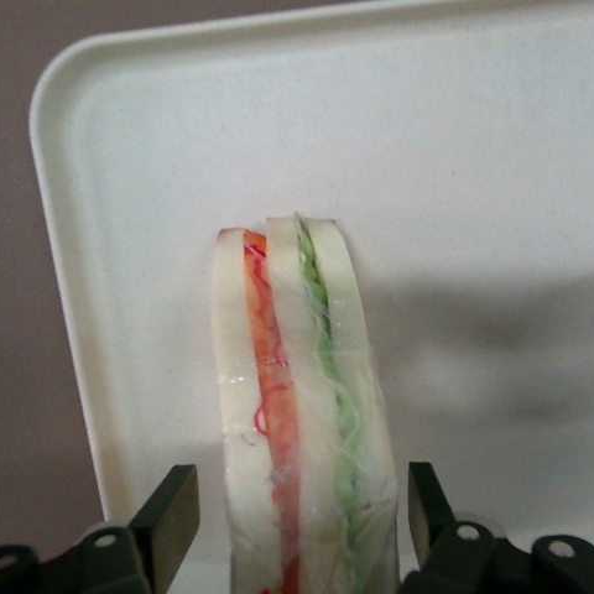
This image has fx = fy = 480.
To center the sandwich near (301, 408) on the gripper's axis, what sideways and vertical motion is required?
[1] 0.3cm to the right, then 2.9cm down [2] 0.3cm to the right, then 2.9cm up
=> 2
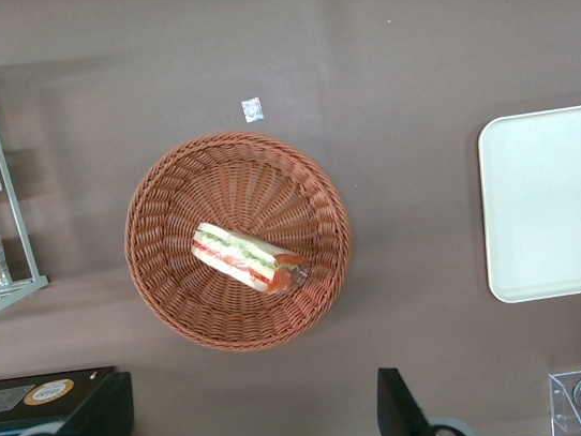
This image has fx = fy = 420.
To center the round reddish-brown wicker basket near (167, 196) on the gripper's axis, what sideways and vertical motion is required?
[1] 14.3cm to the right, then 2.1cm up [2] 14.3cm to the left, then 2.1cm down [3] 14.3cm to the right, then 2.1cm down [4] 14.3cm to the left, then 2.1cm up
=> 4
